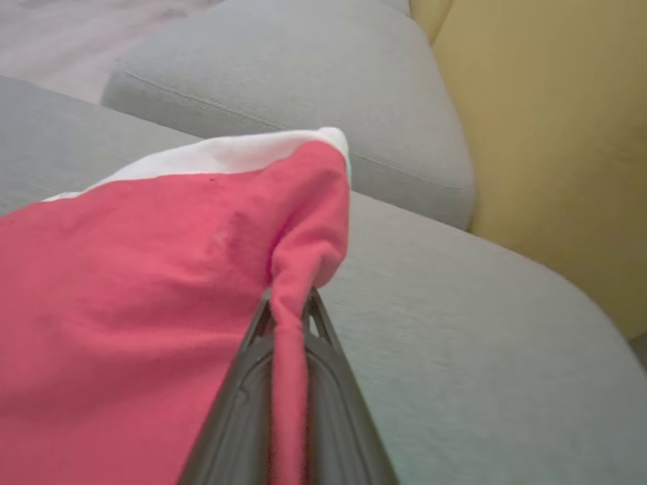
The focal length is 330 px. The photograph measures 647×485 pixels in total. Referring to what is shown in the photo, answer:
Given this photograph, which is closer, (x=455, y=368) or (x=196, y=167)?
(x=196, y=167)

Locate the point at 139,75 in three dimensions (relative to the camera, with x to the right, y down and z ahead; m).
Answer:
(-0.240, -0.219, 0.425)

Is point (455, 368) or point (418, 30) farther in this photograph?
point (418, 30)

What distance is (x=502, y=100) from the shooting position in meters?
0.591

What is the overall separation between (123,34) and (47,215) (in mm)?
1565

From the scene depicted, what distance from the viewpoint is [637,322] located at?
0.496 m

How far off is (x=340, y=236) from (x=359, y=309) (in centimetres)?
11.7

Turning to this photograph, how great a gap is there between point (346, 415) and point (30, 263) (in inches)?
4.90

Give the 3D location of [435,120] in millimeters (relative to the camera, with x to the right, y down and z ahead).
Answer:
(189, -206, 606)

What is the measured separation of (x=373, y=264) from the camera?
250mm

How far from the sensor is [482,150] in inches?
22.72

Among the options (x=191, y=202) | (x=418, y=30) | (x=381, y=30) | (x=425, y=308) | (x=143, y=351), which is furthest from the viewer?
(x=418, y=30)

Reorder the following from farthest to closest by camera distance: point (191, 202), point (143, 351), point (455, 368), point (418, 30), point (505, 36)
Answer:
point (418, 30) > point (505, 36) > point (455, 368) > point (191, 202) > point (143, 351)

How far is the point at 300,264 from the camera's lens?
0.304 ft

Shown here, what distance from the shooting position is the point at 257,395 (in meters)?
0.063

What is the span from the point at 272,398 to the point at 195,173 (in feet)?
0.308

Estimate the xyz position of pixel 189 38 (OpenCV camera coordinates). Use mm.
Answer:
(-199, -303, 493)

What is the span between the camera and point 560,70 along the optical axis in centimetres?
47.7

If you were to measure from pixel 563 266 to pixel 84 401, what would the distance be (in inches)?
20.75

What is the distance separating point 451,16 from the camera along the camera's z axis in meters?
1.131

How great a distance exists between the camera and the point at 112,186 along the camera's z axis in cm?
13.0

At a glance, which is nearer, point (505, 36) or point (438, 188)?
point (438, 188)

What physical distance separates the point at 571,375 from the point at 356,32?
0.775 meters
